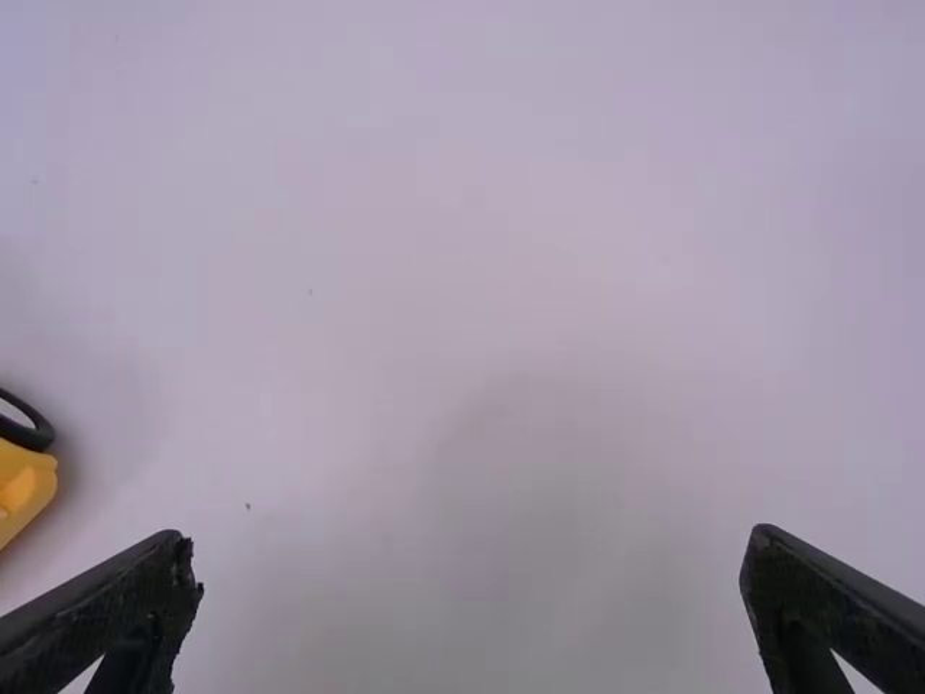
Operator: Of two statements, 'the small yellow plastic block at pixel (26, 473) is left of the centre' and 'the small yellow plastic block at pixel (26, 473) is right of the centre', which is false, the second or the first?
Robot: the second
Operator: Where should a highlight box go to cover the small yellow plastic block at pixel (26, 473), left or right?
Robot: left
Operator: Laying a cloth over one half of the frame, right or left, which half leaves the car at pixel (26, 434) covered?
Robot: left
